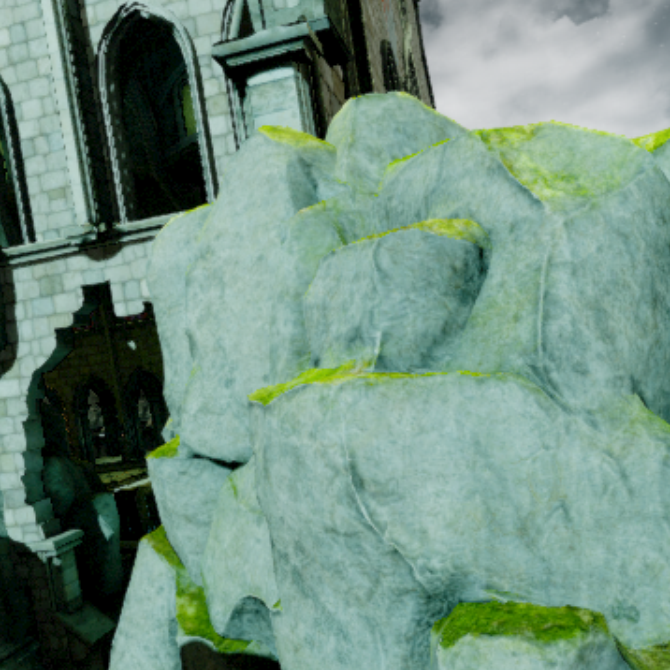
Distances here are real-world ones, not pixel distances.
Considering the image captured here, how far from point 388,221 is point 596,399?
2.84 m

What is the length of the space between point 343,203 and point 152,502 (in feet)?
63.0

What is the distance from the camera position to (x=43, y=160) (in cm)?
1428

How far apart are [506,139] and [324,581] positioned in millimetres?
3868

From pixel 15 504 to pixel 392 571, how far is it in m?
12.9

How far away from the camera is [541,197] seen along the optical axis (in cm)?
448

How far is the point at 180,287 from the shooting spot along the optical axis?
24.8ft

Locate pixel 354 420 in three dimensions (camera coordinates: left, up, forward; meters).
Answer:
(-0.15, -0.59, 4.11)

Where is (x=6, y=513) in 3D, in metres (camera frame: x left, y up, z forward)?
(7.37, -4.11, 14.31)

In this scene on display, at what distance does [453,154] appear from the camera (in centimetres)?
529

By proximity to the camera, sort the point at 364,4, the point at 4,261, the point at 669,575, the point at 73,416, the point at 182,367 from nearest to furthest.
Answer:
1. the point at 669,575
2. the point at 182,367
3. the point at 364,4
4. the point at 4,261
5. the point at 73,416

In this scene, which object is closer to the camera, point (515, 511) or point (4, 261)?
point (515, 511)

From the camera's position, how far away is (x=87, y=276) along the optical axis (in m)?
13.7

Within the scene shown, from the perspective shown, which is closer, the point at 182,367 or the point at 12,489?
the point at 182,367

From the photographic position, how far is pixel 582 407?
164 inches

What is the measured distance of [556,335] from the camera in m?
4.21

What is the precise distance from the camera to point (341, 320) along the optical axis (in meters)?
5.15

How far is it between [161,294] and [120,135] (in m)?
7.53

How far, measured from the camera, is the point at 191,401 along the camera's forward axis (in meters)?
6.80

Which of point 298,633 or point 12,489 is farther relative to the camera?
point 12,489

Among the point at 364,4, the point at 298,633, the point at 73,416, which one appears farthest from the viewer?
the point at 73,416

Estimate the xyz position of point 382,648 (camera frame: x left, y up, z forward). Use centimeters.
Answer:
(-35, -226, 416)

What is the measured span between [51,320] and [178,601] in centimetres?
901
